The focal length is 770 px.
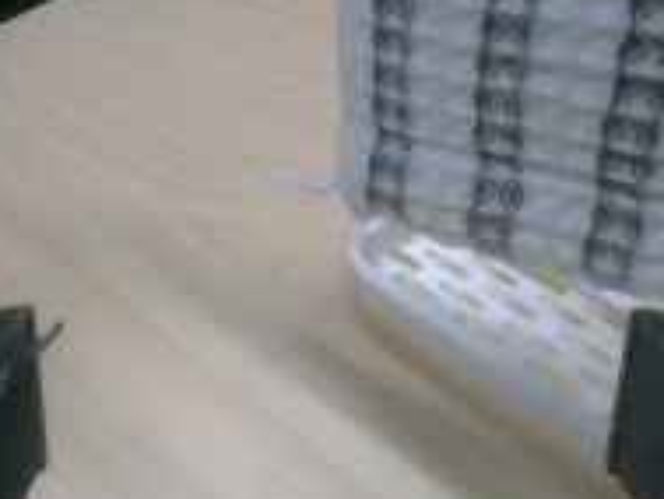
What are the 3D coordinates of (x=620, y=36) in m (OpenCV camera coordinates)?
(0.064, -0.047, 0.180)

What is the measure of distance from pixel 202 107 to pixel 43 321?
0.170 metres

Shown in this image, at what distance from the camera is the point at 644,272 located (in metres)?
0.215

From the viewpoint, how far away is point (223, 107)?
1.425ft

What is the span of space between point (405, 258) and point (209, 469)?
11.5 centimetres

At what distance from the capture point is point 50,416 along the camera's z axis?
0.280 meters

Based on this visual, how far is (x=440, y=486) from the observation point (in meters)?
0.251

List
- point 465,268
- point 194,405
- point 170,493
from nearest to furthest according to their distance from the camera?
point 170,493 → point 194,405 → point 465,268

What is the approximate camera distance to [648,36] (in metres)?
0.176

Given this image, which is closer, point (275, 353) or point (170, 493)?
point (170, 493)

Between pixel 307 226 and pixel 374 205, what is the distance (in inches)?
4.14

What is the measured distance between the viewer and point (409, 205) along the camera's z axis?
0.242m

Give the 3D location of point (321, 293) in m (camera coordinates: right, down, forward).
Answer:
(-0.005, 0.019, 0.320)

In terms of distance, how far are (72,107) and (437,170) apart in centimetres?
29.2

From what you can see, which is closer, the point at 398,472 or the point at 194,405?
the point at 398,472

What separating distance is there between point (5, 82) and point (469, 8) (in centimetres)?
37.3

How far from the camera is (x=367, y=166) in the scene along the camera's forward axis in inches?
9.68

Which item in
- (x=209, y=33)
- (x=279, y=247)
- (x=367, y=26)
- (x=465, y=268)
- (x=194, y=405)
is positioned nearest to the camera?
(x=367, y=26)

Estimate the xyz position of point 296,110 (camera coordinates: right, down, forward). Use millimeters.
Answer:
(-20, -75, 423)

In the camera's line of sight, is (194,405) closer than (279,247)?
Yes

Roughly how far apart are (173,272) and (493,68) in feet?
0.596

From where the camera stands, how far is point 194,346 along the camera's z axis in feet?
0.993

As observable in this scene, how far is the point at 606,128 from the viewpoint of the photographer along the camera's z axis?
196mm
